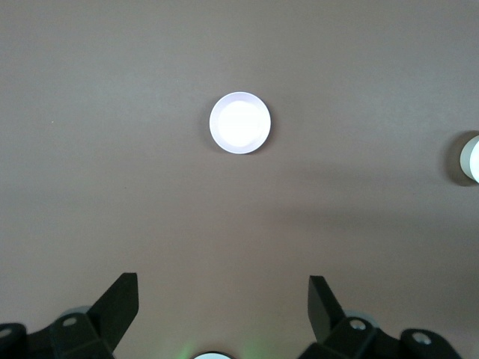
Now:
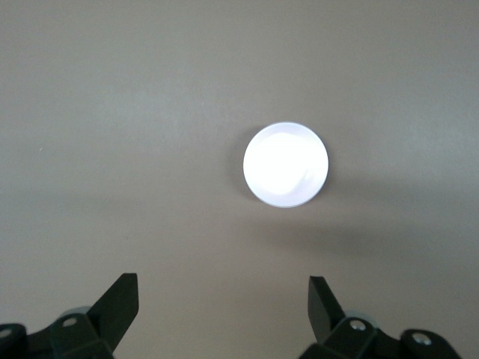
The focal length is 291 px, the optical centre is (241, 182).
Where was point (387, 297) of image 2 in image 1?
[322, 219]
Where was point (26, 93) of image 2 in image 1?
[37, 78]
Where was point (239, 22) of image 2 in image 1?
[201, 17]
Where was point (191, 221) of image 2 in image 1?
[175, 171]
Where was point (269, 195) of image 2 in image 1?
[232, 147]
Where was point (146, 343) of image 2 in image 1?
[146, 268]
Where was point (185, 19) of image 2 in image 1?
[159, 16]
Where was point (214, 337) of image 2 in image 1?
[197, 259]
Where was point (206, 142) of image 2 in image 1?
[182, 110]
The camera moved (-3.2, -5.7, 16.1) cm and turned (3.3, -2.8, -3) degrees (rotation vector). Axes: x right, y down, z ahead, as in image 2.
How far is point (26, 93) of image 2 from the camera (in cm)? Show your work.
Same point in image 1: (37, 78)
Lens distortion: small
With the camera's turn undone = (37, 78) rotated by (-3.3, 2.8, 3) degrees = (66, 90)
Shift in x = 66 - 26 = 40 px
Pixels from centre = 66 - 241 = -175 px
Depth = (focal length * move right - pixels from centre * move ahead) / shift = (291 * (-3.2) - (-175) * 16.1) / 40 = (-931.2 - (-2817.5)) / 40 = 1886.3 / 40 = 47.2 cm
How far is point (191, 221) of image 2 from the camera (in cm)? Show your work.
Same point in image 1: (175, 171)
Lens distortion: small
With the camera's turn undone = (175, 171) rotated by (-3.3, 2.8, 3) degrees = (190, 185)
Shift in y = 185 - 221 = -36 px
Pixels from centre = 185 - 182 = 3 px
Depth = (focal length * move down - pixels from centre * move ahead) / shift = (291 * (-5.7) - 3 * 16.1) / (-36) = (-1658.7 - 48.3) / (-36) = -1707 / (-36) = 47.4 cm
